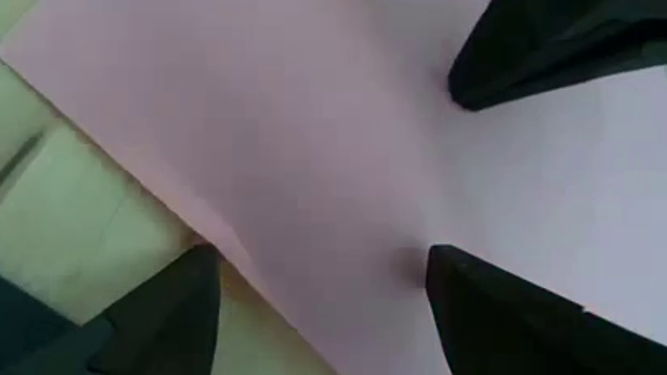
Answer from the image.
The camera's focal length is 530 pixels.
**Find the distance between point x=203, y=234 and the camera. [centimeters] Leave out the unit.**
11.2

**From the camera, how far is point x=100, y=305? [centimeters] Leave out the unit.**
9.6

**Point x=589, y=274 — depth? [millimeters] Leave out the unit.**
213

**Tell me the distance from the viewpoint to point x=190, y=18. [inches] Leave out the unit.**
4.6

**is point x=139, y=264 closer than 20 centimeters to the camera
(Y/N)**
Y

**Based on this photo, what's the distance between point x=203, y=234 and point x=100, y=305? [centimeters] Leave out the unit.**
2.5

